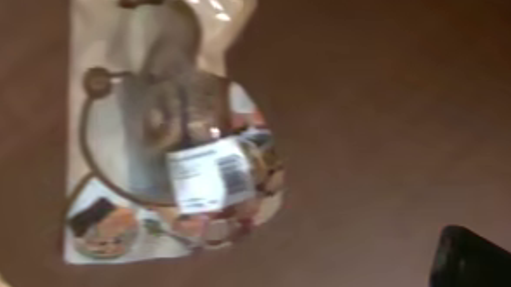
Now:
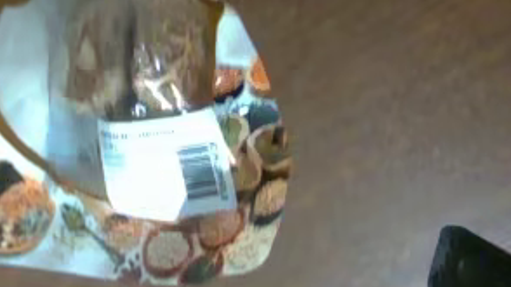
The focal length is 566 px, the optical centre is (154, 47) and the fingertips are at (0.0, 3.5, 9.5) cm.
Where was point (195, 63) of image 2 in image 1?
[221, 112]
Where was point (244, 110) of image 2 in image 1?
[251, 137]
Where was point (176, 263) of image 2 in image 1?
[223, 235]
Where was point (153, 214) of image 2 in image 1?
[207, 207]
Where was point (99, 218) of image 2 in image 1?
[170, 221]
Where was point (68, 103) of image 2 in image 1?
[143, 151]
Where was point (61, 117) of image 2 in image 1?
[138, 163]
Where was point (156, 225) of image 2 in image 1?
[209, 216]
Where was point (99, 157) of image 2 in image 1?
[169, 178]
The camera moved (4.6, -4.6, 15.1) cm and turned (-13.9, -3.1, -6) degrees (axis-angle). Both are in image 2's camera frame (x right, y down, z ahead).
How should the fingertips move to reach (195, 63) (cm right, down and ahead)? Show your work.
Same point in image 1: (221, 112)
Lens distortion: small
Corrected for the turn = (221, 112) rotated by (13.9, 3.1, 6) degrees = (252, -17)
Disparity in y = -17 - 63 = -80 px
Pixels from centre = -17 - 47 = -64 px
Depth = (focal length * move down - pixels from centre * move ahead) / disparity = (566 * (-4.6) - (-64) * 15.1) / (-80) = (-2603.6 - (-966.4)) / (-80) = -1637.2 / (-80) = 20.5 cm
Right of the camera = (x - centre x) * depth / focal length = (195 - 154) * 20.5 / 566 = 1.5 cm
Down from the camera = (y - centre y) * depth / focal length = (63 - 47) * 20.5 / 566 = 0.6 cm
Offset = (right, down, depth) - fingertips = (1.5, 0.6, 20.5) - (0.0, 3.5, 9.5) = (1.5, -2.9, 11.0) cm
Is that point where the fingertips would close? no
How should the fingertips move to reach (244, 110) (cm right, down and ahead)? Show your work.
Same point in image 1: (251, 137)
Lens distortion: small
Corrected for the turn = (251, 137) rotated by (13.9, 3.1, 6) degrees = (279, 11)
Disparity in y = 11 - 110 = -99 px
Pixels from centre = 11 - 47 = -36 px
Depth = (focal length * move down - pixels from centre * move ahead) / disparity = (566 * (-4.6) - (-36) * 15.1) / (-99) = (-2603.6 - (-543.6)) / (-99) = -2060 / (-99) = 20.8 cm
Right of the camera = (x - centre x) * depth / focal length = (244 - 154) * 20.8 / 566 = 3.3 cm
Down from the camera = (y - centre y) * depth / focal length = (110 - 47) * 20.8 / 566 = 2.3 cm
Offset = (right, down, depth) - fingertips = (3.3, 2.3, 20.8) - (0.0, 3.5, 9.5) = (3.3, -1.2, 11.3) cm
Is that point where the fingertips would close? no
